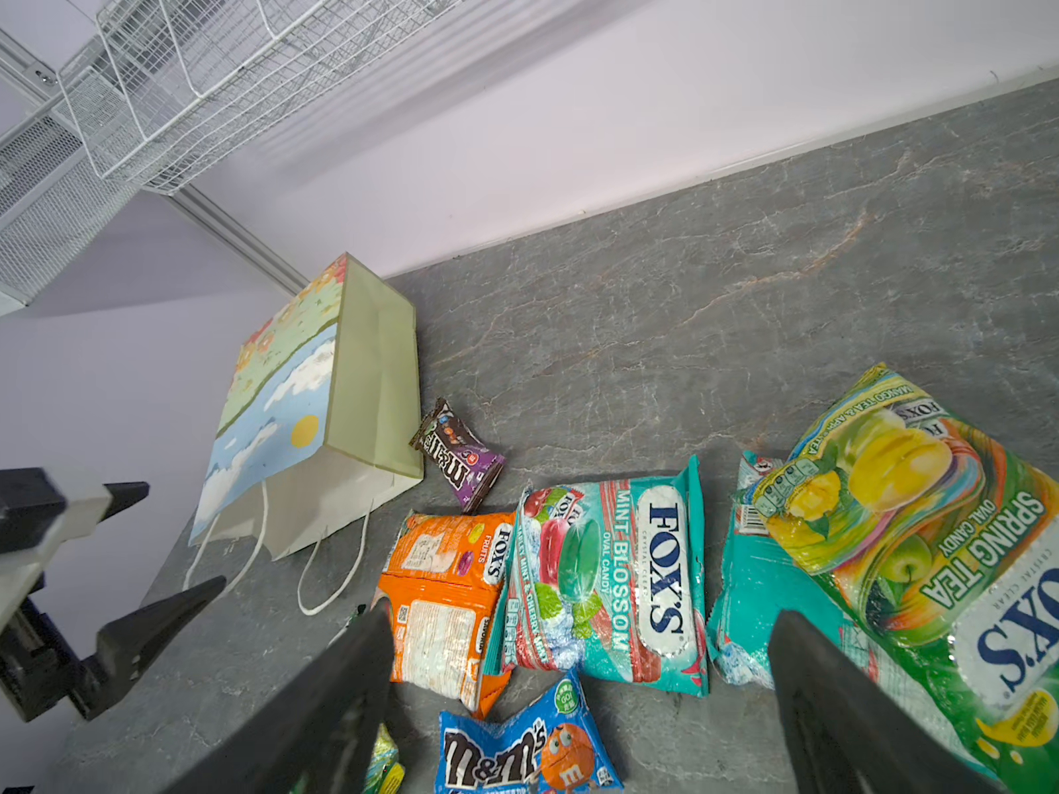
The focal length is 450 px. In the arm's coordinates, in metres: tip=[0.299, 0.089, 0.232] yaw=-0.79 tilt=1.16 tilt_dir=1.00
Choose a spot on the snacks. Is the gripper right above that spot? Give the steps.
Snacks: pixel (617, 584)
Going straight down, the gripper lands at: (753, 708)
Error right in the picture ≈ -0.066 m
Error up in the picture ≈ 0.063 m
Picture right, in the arm's axes = (cos(yaw), sin(yaw)) = (cos(-0.79), sin(-0.79)) = (0.704, -0.710)
Picture up, in the arm's axes = (-sin(yaw), cos(yaw)) = (0.710, 0.704)
Move = error right · picture right + error up · picture up = -0.066 · (0.704, -0.710) + 0.063 · (0.710, 0.704) = (-0.002, 0.091) m
Target = tip + move = (0.299, 0.089) + (-0.002, 0.091) = (0.297, 0.180) m
Distance to move = √((-0.002)² + 0.091²) = 0.091 m
Lined up (within 0.02 m)? 0.091 ≥ 0.02, so no
